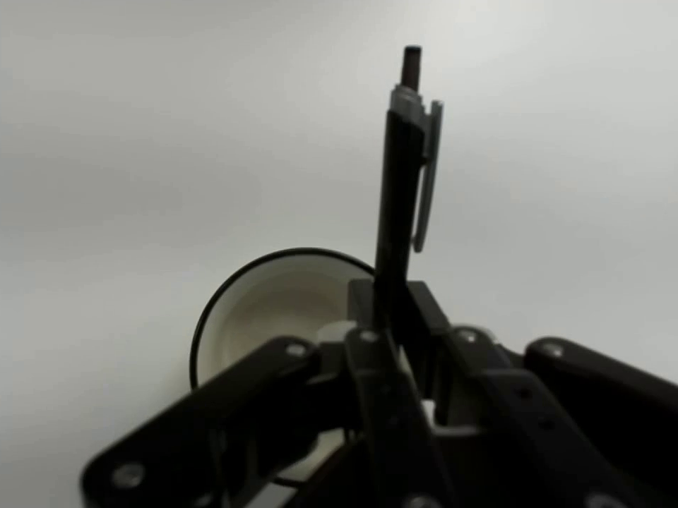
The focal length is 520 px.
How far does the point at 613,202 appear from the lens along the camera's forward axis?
35.2cm

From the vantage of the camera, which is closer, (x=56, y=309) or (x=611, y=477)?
(x=611, y=477)

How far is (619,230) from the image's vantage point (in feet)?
1.149

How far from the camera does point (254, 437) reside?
0.104 meters

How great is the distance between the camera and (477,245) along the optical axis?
33.1cm

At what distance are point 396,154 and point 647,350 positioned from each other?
269mm

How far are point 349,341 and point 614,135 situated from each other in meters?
0.307

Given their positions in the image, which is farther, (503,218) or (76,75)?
(503,218)

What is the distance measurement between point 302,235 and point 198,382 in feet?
0.427

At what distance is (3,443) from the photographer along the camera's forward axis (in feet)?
0.871

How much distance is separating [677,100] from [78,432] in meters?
0.432

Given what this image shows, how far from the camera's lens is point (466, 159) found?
336 mm

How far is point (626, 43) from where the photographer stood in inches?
14.46

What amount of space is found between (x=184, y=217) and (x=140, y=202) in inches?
1.05

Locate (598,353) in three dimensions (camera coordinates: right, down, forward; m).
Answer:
(0.060, 0.023, 0.126)

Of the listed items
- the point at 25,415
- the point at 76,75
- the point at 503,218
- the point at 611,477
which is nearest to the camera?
the point at 611,477

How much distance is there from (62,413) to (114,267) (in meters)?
0.085

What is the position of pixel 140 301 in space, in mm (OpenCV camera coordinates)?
(-113, 27, 288)

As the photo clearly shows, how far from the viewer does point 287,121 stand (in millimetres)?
317

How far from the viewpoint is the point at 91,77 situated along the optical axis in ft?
0.975

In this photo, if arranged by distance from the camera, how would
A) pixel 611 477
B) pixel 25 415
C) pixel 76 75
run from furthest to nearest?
1. pixel 76 75
2. pixel 25 415
3. pixel 611 477

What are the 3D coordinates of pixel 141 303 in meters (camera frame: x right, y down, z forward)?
(-0.113, 0.029, 0.288)

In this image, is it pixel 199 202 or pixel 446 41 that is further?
pixel 446 41
